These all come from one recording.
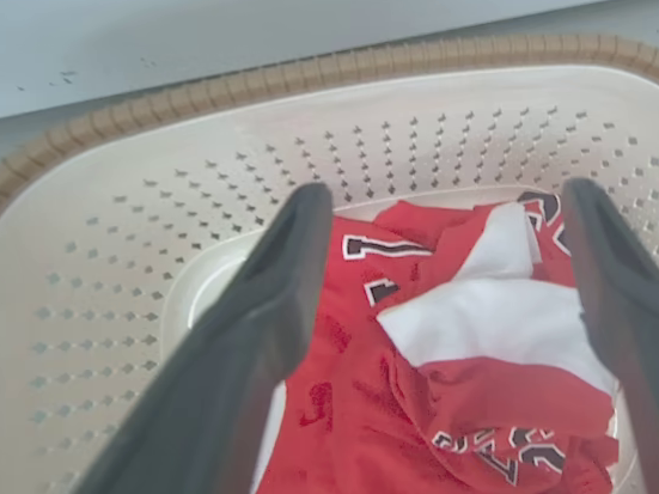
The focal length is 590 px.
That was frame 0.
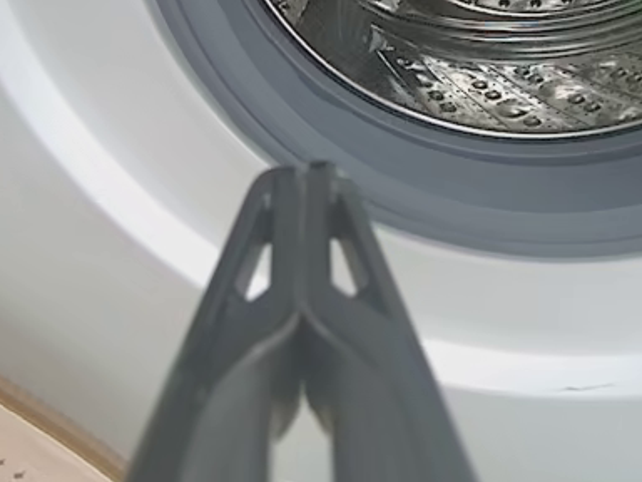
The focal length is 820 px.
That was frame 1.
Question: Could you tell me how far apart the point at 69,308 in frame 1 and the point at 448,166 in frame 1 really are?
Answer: 9.1 inches

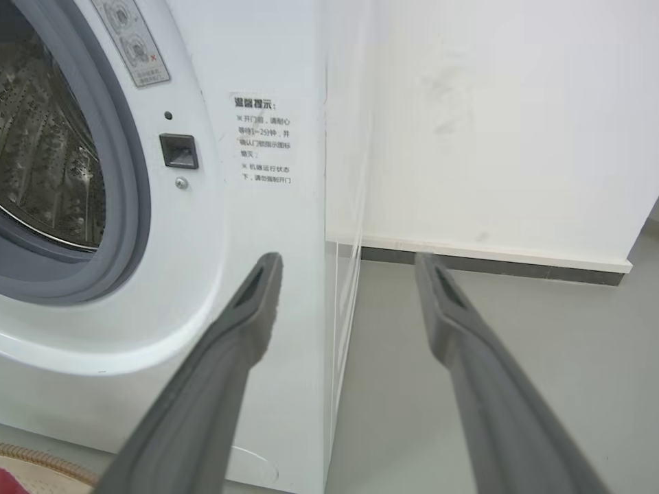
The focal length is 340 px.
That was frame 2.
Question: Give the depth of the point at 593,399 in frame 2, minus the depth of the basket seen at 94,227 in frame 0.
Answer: 11.8 inches

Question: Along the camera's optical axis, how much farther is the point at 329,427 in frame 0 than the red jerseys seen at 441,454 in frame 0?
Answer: 1.8 inches

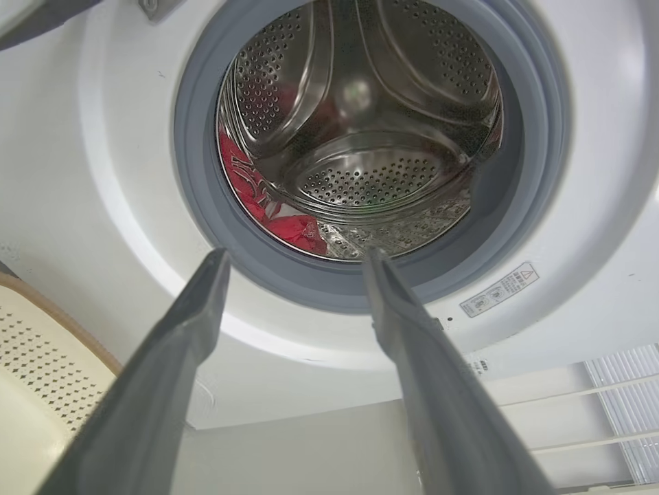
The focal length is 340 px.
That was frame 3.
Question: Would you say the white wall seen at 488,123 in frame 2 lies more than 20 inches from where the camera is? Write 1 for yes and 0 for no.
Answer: 1

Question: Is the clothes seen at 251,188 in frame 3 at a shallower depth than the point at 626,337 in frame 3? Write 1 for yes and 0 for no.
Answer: 0

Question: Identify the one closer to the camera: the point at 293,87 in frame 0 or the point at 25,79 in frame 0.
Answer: The point at 293,87 in frame 0

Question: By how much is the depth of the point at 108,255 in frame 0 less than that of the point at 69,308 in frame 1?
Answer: 7.0 inches

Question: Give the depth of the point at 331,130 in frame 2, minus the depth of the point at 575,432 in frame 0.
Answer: -1.3 inches

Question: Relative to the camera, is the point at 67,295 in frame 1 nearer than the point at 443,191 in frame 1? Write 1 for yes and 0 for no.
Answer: 0

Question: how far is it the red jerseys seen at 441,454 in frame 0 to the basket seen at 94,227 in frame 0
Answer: 7.0 inches

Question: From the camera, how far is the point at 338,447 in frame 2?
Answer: 20.9 inches

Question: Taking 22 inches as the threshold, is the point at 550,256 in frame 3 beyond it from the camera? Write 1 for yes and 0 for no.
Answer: 0

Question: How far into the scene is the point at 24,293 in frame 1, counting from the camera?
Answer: 19.1 inches

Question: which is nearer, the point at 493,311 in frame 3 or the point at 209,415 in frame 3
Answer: The point at 493,311 in frame 3

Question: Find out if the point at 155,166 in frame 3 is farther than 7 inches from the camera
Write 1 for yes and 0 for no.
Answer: 1

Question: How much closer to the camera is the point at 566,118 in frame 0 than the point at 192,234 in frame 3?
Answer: 5.1 inches

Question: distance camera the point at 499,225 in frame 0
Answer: 10.5 inches

